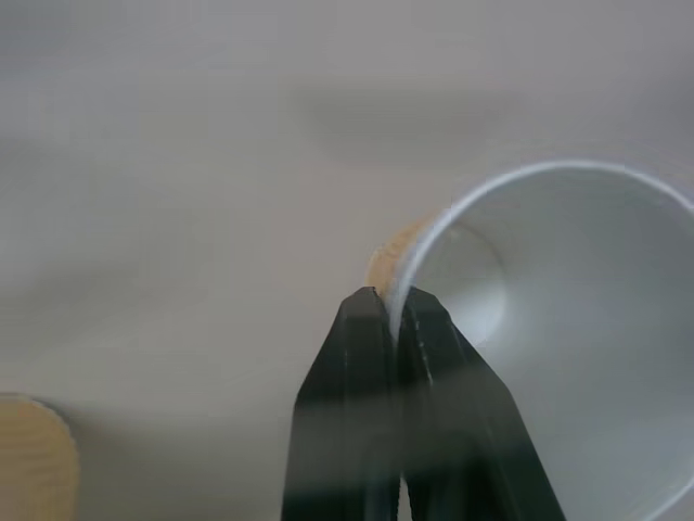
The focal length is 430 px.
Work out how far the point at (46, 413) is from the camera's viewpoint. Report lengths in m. Around 0.147 m
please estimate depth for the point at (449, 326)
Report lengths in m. Around 0.072 m
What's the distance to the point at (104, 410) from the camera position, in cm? Around 16.0 cm
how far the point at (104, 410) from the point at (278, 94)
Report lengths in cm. Around 14.6 cm
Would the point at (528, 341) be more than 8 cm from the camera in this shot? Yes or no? Yes
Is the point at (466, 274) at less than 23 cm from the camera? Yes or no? Yes
